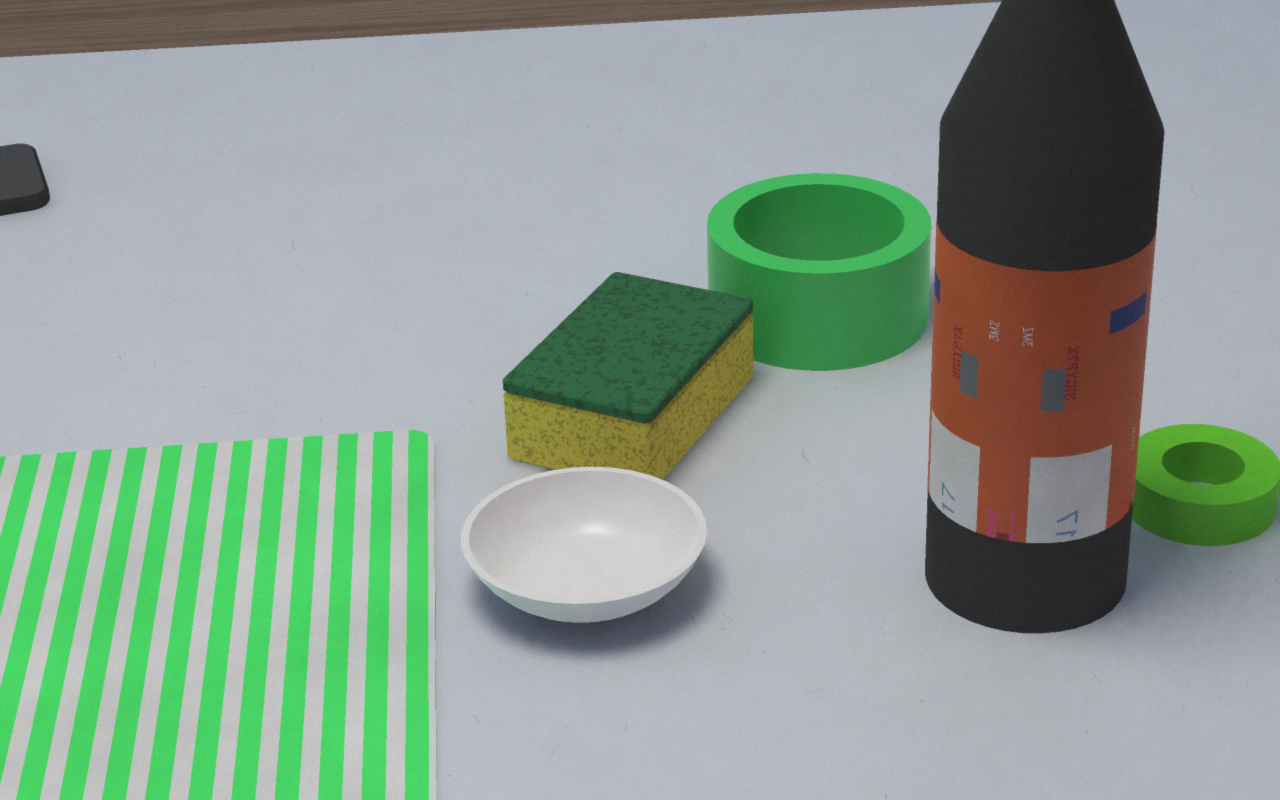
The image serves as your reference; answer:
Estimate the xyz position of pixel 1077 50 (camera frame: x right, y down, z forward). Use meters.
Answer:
(0.143, -0.114, 0.809)

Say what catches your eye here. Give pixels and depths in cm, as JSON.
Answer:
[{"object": "bowl", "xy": [584, 542], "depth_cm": 96.2}, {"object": "sponge", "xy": [629, 377], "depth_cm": 100.2}]

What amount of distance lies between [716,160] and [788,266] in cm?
21.8

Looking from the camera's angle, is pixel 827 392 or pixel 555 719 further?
pixel 827 392

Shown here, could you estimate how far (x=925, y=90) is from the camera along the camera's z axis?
133.6 cm

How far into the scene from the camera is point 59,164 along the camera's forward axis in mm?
1289

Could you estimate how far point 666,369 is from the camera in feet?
3.303

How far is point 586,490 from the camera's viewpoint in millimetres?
969

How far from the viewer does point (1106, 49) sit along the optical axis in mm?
813

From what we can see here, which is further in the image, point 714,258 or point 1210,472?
point 714,258

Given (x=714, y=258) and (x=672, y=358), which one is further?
(x=714, y=258)

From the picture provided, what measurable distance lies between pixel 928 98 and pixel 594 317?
1.159ft

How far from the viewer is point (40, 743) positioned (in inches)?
34.17

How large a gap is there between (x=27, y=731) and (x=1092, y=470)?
388 mm

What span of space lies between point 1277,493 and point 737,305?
0.780ft

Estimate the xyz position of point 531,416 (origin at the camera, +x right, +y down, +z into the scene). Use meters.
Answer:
(-0.044, 0.007, 1.005)

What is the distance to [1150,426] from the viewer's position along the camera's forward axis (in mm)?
1031

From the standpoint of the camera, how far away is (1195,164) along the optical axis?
4.090 feet
